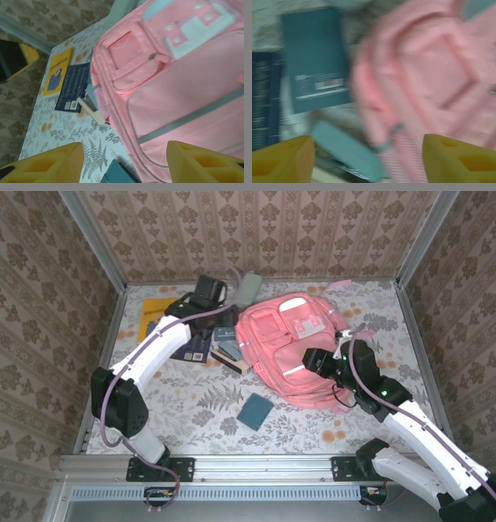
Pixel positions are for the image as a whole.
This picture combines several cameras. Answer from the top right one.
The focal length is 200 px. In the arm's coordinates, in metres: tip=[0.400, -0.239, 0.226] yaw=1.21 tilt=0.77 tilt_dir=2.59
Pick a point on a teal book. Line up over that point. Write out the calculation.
Teal book: pixel (316, 66)
Spot straight below the gripper: (343, 136)
Error right in the image ≈ -0.040 m
Error up in the image ≈ 0.096 m
Image right, in the arm's axes = (cos(yaw), sin(yaw)) = (cos(1.21), sin(1.21)) = (0.353, 0.936)
Image up, in the arm's axes = (-sin(yaw), cos(yaw)) = (-0.936, 0.353)
Move = error right × image right + error up × image up = -0.040 × (0.353, 0.936) + 0.096 × (-0.936, 0.353) = (-0.104, -0.004) m
Goal = tip + move = (0.400, -0.239) + (-0.104, -0.004) = (0.296, -0.243) m
Distance to move = √((-0.104)² + (-0.004)²) = 0.104 m
Lined up already (within 0.02 m)? 0.104 ≥ 0.02, so no
